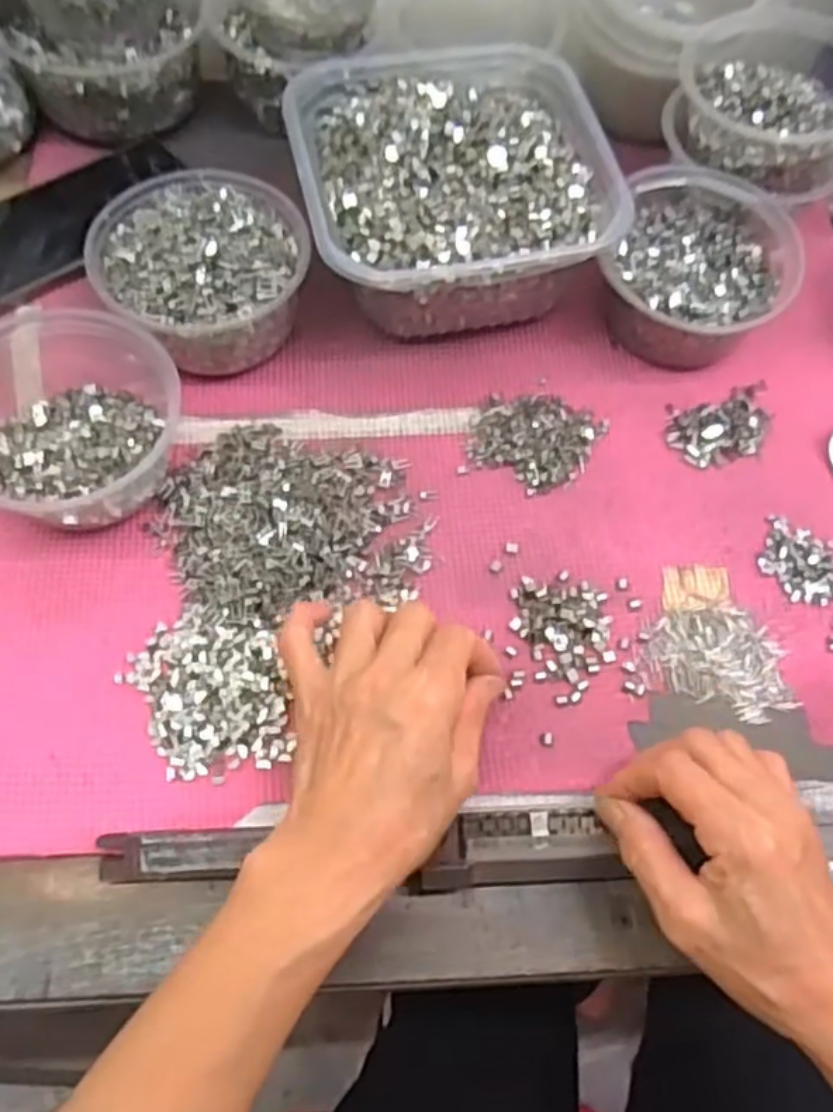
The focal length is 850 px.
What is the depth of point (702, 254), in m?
0.473
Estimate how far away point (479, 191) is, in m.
0.474
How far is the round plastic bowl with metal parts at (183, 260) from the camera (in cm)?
47.9
